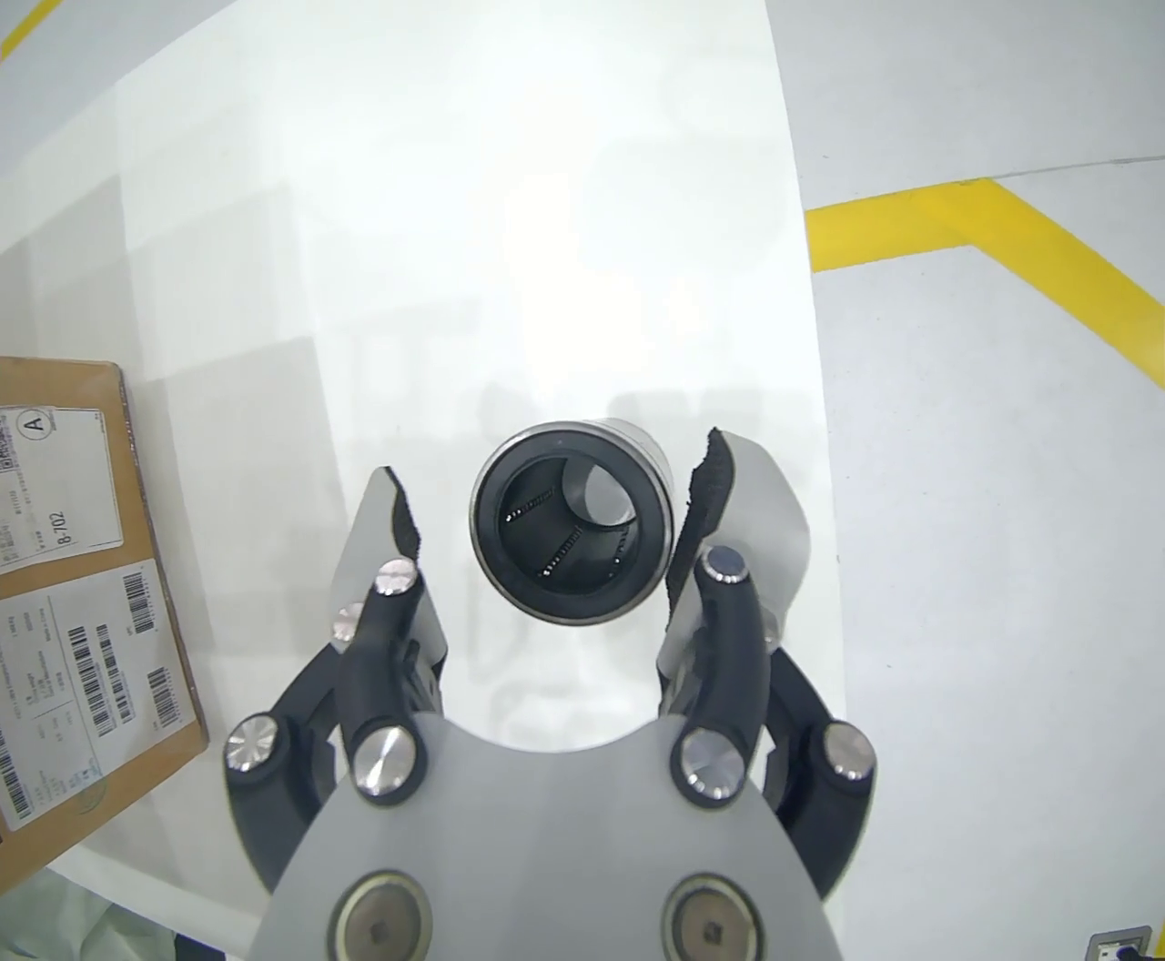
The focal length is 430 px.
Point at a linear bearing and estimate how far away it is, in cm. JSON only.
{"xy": [571, 524], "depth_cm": 15.4}
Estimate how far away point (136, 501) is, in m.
0.22
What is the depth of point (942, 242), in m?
0.60
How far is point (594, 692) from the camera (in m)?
0.17
